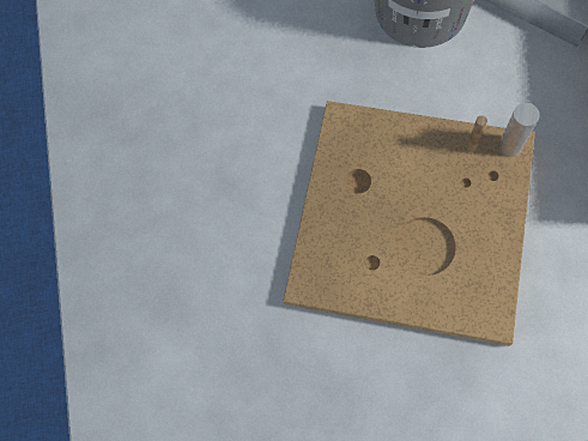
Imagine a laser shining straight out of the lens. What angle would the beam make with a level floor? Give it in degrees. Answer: 70°
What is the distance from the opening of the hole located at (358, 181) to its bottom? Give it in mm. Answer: 9 mm
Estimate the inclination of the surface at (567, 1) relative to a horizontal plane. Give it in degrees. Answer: 0°
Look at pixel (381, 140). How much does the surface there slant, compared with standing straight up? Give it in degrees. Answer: 90°
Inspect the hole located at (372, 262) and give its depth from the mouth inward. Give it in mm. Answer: 6 mm
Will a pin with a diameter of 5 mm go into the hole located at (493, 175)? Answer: yes
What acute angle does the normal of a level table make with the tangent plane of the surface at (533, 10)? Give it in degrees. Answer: 0°
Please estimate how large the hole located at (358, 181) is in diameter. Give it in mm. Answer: 20 mm
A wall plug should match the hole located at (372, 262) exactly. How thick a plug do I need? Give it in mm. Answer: 11 mm
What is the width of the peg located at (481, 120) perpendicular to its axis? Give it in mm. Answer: 8 mm
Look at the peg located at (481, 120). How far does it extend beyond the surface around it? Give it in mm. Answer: 43 mm
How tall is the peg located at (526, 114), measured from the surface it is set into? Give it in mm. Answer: 51 mm
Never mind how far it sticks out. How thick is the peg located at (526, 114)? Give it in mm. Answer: 17 mm
